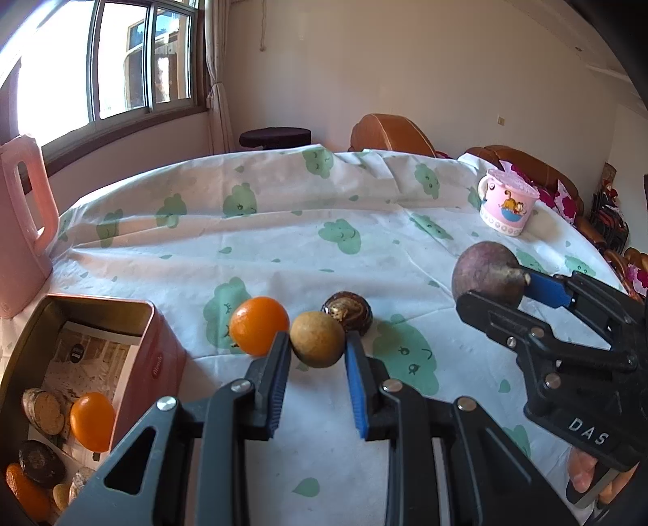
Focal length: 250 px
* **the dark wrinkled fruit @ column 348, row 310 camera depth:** 159 mm
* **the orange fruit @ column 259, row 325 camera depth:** 142 mm
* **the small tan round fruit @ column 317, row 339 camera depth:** 105 mm
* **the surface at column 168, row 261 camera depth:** 207 mm
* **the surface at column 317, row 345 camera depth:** 104 mm
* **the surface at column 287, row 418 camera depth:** 122 mm
